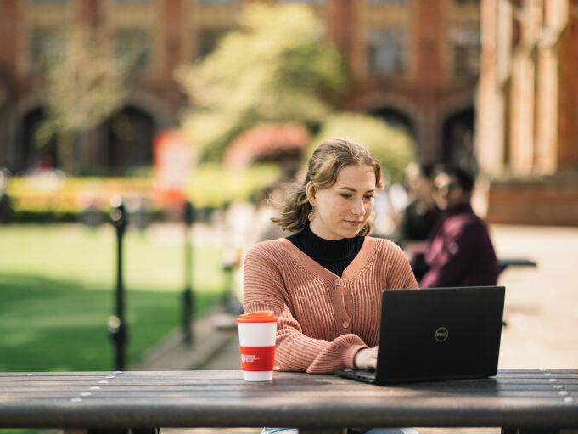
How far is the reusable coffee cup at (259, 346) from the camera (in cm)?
256.2
